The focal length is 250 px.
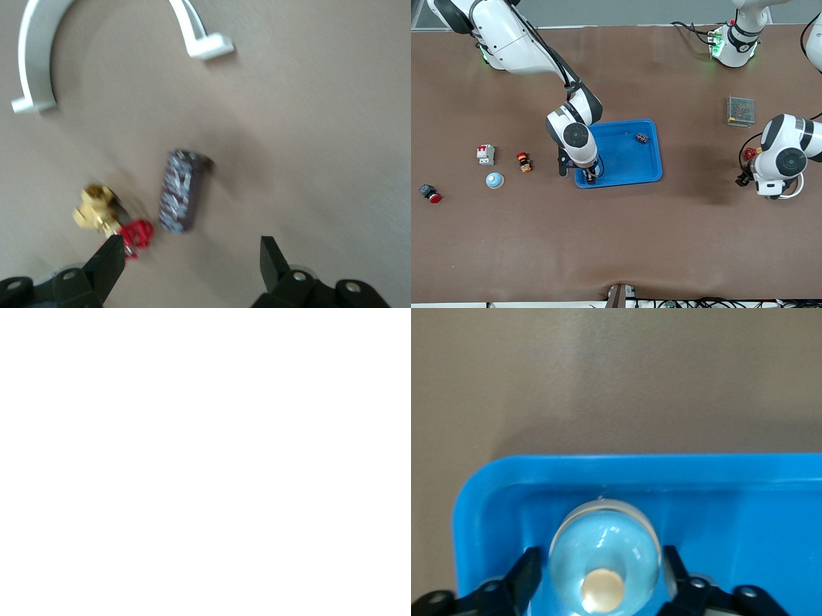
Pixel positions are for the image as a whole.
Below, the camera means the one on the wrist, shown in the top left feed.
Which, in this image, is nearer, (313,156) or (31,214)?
(313,156)

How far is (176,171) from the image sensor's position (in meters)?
0.18

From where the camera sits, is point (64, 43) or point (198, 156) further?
point (64, 43)

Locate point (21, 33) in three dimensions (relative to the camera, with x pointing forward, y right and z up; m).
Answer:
(0.200, -0.151, 0.100)

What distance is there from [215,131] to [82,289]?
13.7 cm

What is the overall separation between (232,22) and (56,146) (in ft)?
0.66

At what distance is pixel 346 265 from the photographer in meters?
0.19

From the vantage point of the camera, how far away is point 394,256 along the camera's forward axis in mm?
179

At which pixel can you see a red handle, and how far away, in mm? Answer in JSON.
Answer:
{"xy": [139, 234], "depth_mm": 205}

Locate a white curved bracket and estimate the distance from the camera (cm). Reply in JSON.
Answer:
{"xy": [38, 57], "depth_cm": 21.6}

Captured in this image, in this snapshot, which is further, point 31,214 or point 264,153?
point 31,214

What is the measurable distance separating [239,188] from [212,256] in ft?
0.23

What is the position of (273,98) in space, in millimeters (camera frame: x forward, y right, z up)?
(180, 48, 42)

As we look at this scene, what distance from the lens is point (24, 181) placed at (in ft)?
0.89

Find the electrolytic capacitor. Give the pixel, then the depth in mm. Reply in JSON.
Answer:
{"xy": [183, 190], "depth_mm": 186}

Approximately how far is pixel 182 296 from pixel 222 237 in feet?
0.26

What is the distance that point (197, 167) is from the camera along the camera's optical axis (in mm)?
186

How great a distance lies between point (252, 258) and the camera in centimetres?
21.1

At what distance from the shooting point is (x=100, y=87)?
21.9 cm

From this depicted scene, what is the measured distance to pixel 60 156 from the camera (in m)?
0.25
